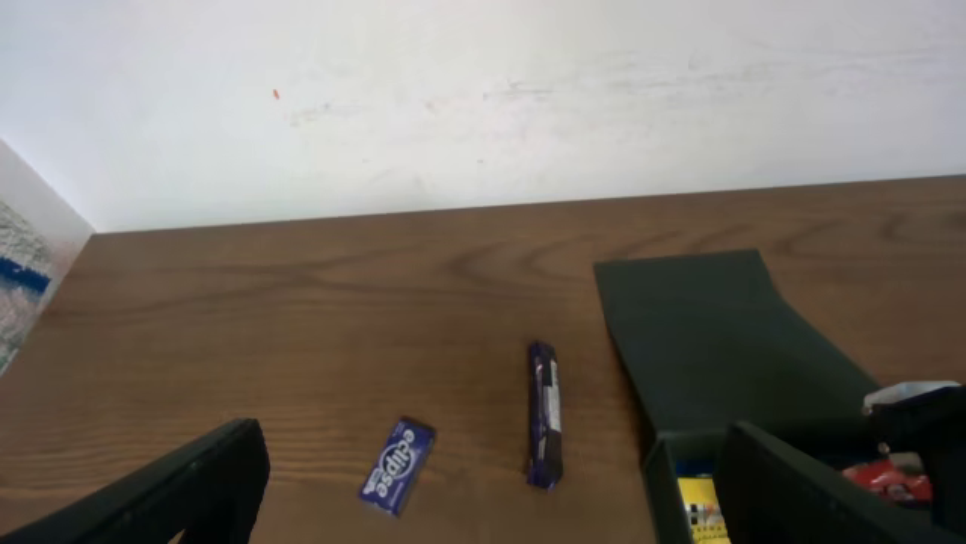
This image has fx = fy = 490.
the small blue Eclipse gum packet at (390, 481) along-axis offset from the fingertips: 23.5 cm
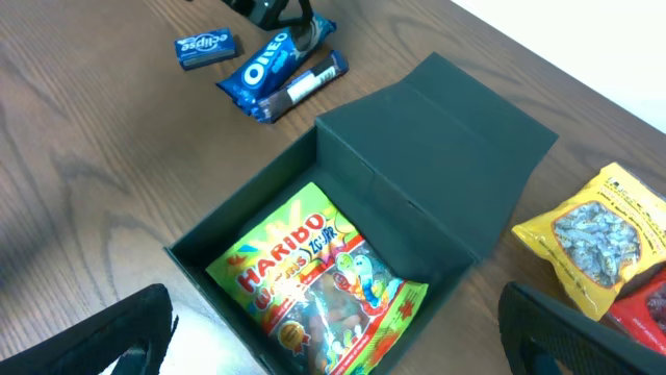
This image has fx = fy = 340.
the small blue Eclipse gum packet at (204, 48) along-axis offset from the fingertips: 40.7 cm
